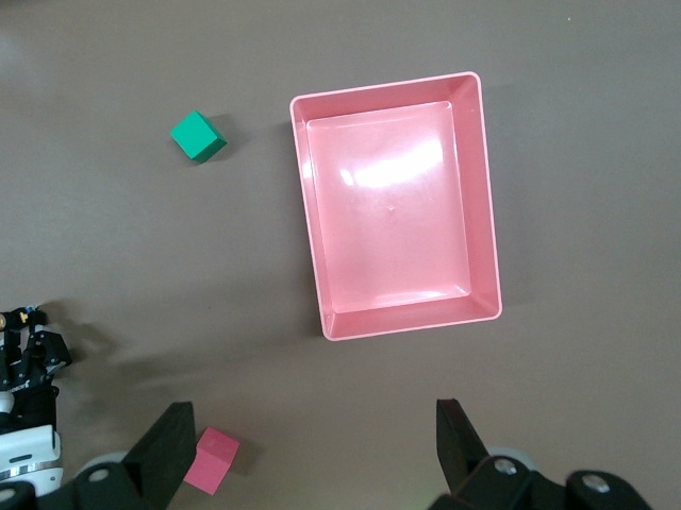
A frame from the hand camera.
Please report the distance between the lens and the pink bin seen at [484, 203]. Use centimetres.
54.8 cm
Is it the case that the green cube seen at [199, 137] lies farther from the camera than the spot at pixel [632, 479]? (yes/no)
no
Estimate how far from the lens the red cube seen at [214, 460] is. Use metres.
0.630 m
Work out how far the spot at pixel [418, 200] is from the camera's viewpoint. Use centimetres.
62.7 cm
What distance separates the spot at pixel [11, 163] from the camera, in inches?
24.7 in
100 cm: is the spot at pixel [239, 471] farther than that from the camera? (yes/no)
no
